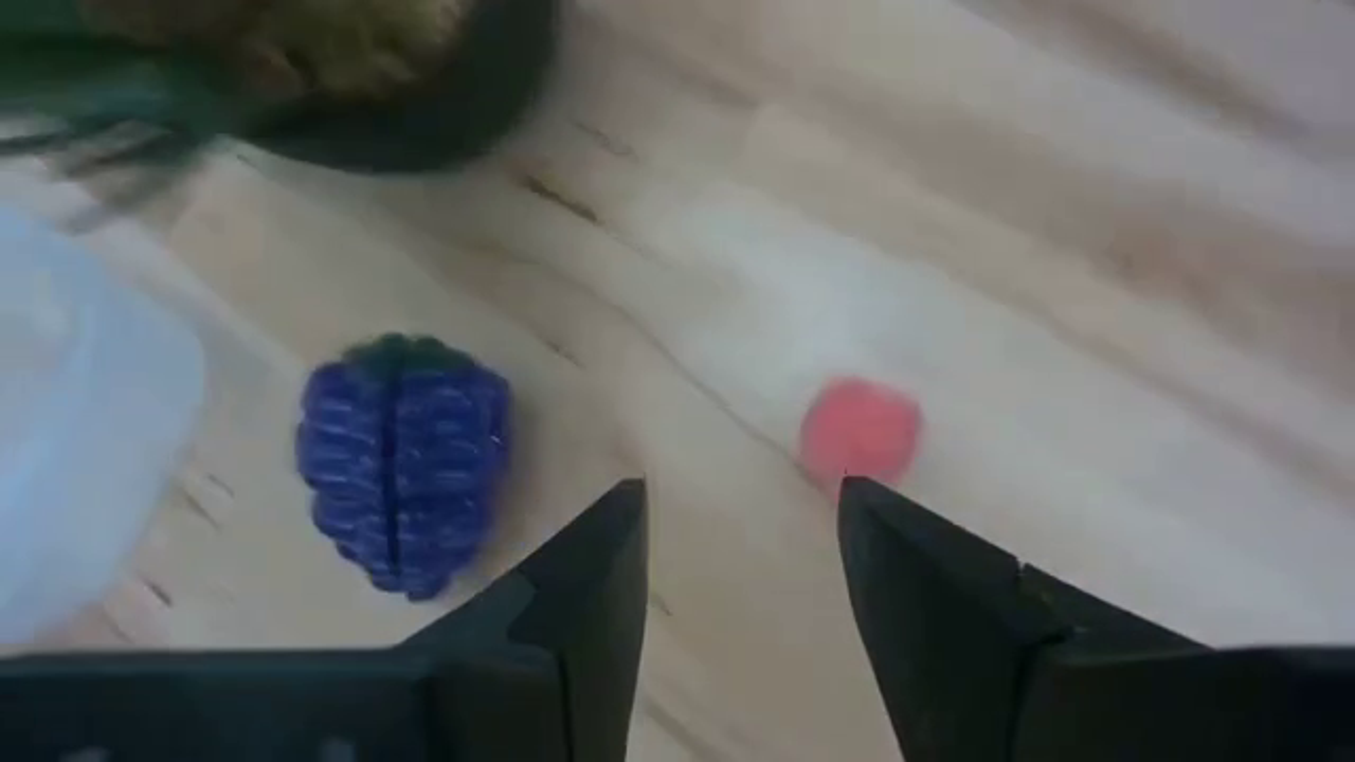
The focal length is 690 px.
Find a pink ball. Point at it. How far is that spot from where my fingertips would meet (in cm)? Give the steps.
Where the fingertips would meet: pixel (748, 502), depth ≈ 10.9 cm
Pink ball: pixel (862, 422), depth ≈ 16.9 cm
Forward = object depth − fingertip depth = 16.9 − 10.9 = 6.0 cm
Right of the fingertips ≈ 3.4 cm
Down from the fingertips ≈ -0.9 cm
Distance = √(forward² + right² + down²) = √(6.0² + 3.4² + (-0.9)²) = 7.0 cm
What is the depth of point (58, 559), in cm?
20.9
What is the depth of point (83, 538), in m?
0.21
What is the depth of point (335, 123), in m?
0.14
